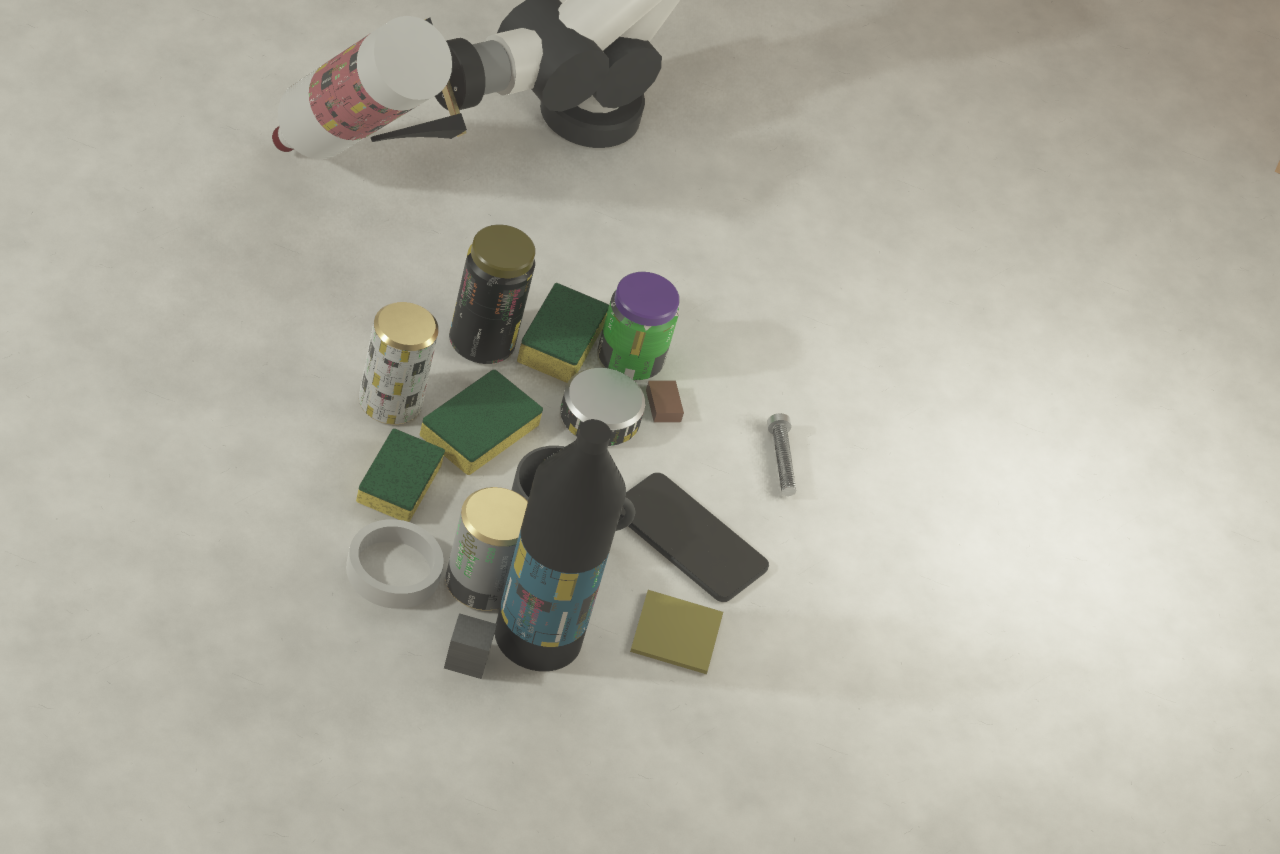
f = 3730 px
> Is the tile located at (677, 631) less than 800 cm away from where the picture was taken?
yep
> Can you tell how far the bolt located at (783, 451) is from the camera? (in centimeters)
around 388 cm
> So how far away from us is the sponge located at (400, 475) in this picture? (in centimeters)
around 375 cm
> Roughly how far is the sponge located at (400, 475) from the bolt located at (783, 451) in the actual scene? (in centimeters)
around 41 cm
